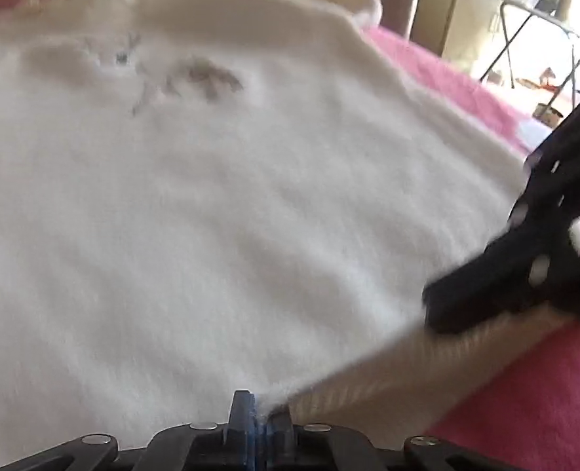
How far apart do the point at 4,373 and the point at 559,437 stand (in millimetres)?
237

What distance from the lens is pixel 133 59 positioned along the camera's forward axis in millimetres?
392

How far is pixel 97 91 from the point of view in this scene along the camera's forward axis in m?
0.34

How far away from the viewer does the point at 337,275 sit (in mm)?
229

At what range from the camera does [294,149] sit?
30.8 centimetres

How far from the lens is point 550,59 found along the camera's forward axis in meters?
2.08

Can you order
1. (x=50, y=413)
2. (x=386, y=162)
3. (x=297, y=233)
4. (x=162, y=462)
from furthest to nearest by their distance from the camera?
1. (x=386, y=162)
2. (x=297, y=233)
3. (x=50, y=413)
4. (x=162, y=462)

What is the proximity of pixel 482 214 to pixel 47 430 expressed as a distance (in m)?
0.26

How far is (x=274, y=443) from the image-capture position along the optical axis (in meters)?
0.10

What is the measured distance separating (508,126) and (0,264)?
0.41 m

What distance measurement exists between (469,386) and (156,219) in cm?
16.9

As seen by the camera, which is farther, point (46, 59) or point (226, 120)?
point (46, 59)

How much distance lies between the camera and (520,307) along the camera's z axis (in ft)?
0.45

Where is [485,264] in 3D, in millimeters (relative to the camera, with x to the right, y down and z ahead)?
(62, 8, 147)

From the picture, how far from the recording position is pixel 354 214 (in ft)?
0.87

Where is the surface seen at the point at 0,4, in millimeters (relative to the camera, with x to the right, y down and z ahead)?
(-373, -320, 518)

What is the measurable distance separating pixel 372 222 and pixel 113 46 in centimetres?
31.0

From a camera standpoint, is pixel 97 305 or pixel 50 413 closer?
pixel 50 413

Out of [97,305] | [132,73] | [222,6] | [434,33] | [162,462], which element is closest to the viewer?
[162,462]

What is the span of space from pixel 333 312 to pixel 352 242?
1.91 inches

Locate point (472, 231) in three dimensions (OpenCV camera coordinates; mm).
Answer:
(104, -4, 269)

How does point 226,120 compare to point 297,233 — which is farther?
point 226,120

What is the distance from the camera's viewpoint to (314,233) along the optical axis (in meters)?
0.25
